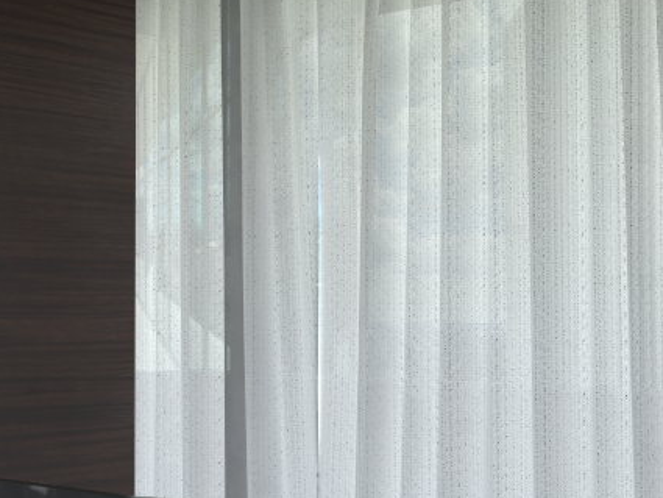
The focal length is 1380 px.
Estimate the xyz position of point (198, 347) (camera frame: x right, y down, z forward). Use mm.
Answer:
(-365, 270, 3770)

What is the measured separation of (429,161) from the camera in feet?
11.0

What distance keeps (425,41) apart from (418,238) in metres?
0.48

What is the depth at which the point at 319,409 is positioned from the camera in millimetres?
3517

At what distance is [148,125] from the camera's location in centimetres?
396

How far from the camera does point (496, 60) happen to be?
3.21m

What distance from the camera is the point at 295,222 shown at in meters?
3.62

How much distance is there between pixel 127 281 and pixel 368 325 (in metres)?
0.70

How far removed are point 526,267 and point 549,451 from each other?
0.43m

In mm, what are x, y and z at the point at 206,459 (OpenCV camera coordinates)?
(-343, 578, 3765)

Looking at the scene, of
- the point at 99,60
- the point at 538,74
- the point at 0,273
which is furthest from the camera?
the point at 538,74

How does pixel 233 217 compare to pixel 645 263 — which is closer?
pixel 645 263

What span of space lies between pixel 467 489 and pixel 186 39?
1.46 meters

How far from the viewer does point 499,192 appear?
320cm

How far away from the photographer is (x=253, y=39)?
3.66 m

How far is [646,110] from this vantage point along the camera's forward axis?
117 inches

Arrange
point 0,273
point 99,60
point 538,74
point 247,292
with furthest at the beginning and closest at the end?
point 247,292, point 538,74, point 99,60, point 0,273

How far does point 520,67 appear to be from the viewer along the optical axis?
3228 mm

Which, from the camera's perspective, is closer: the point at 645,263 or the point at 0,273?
the point at 0,273

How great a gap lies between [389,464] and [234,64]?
1.16 metres

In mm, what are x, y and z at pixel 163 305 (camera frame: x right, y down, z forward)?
(-477, 159, 3878)

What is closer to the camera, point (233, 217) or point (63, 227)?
point (63, 227)

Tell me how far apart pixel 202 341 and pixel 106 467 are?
95cm
